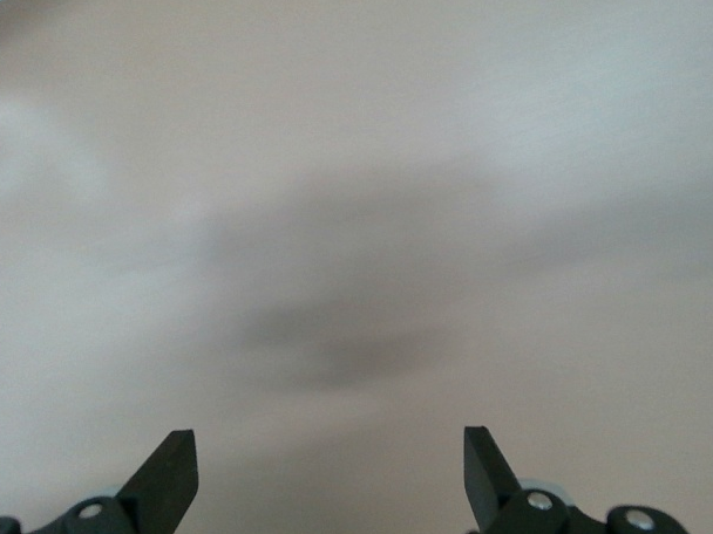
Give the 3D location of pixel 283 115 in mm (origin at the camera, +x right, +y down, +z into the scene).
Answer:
(-46, -96, 287)

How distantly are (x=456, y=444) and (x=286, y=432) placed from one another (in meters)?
0.124

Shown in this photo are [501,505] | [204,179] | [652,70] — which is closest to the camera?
[501,505]

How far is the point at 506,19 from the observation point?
0.251 metres

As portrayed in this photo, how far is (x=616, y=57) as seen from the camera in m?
0.245

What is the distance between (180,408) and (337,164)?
0.224 meters

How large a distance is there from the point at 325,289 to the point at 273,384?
0.277 feet

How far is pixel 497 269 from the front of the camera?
28.3 cm

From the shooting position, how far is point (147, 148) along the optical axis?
12.16 inches

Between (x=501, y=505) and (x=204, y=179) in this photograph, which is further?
(x=204, y=179)

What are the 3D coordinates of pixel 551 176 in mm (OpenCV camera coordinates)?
(115, -54, 265)

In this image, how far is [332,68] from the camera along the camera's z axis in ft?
0.901

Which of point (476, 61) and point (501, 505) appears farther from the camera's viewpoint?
point (476, 61)

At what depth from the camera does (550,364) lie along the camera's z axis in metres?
0.290

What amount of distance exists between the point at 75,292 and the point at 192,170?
0.140 metres

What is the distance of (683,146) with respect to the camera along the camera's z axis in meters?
0.249

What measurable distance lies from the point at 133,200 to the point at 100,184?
0.027 meters

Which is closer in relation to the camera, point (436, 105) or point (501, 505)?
point (501, 505)

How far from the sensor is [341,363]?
318 millimetres

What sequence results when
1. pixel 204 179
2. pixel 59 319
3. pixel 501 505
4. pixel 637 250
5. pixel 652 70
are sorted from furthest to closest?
pixel 59 319 → pixel 204 179 → pixel 637 250 → pixel 652 70 → pixel 501 505

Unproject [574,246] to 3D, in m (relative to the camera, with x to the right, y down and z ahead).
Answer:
(0.131, -0.012, 0.272)

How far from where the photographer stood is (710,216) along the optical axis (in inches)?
10.00

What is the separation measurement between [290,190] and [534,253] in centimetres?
15.9
